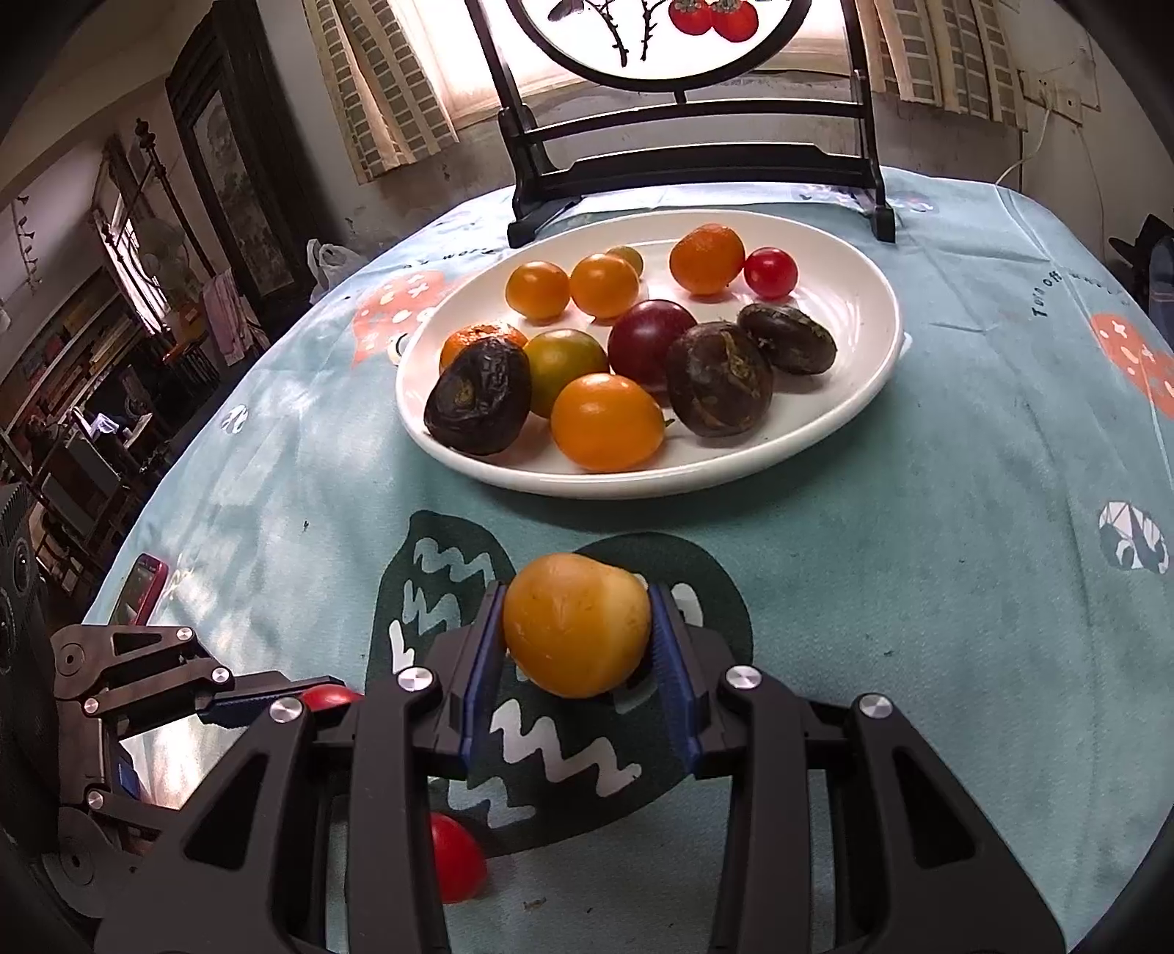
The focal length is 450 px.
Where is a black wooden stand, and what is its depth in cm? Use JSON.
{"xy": [690, 169], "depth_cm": 34.8}
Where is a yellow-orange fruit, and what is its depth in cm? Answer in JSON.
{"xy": [577, 624], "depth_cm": 10.1}
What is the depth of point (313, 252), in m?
0.966
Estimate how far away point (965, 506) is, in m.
0.121
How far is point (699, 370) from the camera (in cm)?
14.6
